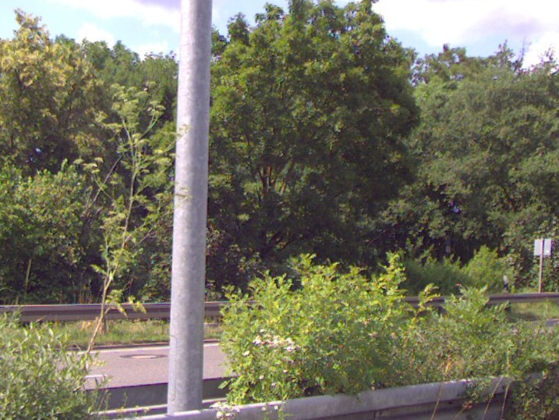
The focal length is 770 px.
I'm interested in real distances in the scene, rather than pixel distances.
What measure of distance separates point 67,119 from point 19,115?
25.1 feet

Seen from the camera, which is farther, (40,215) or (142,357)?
(40,215)

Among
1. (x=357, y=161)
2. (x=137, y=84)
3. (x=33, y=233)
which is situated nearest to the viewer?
(x=137, y=84)

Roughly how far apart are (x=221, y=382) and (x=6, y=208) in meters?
14.5

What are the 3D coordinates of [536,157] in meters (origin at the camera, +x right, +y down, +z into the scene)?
(10.24, -1.99, 33.98)

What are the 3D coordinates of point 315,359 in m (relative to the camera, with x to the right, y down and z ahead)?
(0.18, 0.76, 4.11)

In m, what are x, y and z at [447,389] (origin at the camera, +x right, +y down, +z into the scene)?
(0.98, 1.03, 4.78)

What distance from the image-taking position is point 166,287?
358 cm

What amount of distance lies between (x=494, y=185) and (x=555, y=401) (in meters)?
35.5

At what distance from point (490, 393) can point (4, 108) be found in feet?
103

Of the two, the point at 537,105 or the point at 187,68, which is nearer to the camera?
the point at 187,68

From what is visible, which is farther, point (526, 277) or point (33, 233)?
point (526, 277)

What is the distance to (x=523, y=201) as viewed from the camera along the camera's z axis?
33436 millimetres

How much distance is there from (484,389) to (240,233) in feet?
54.9

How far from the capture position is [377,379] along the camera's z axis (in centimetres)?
431

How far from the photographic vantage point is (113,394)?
777 centimetres

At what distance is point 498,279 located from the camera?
26.8 meters

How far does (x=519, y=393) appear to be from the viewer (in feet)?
16.6

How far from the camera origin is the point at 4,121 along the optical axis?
33.5 m

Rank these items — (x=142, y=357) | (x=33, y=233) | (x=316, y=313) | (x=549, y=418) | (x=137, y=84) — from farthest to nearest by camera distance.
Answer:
(x=33, y=233) → (x=142, y=357) → (x=549, y=418) → (x=316, y=313) → (x=137, y=84)

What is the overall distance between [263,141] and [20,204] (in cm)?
653

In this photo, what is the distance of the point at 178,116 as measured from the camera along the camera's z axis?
3234 mm

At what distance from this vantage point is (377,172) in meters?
24.0
